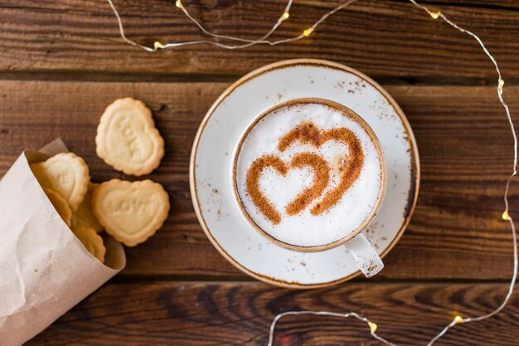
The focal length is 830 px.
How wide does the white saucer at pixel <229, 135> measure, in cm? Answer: 15.5 centimetres
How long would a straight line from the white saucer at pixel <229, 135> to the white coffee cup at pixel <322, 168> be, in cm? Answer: 6.9 centimetres
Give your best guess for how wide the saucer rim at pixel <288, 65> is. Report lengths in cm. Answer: 15.4 centimetres
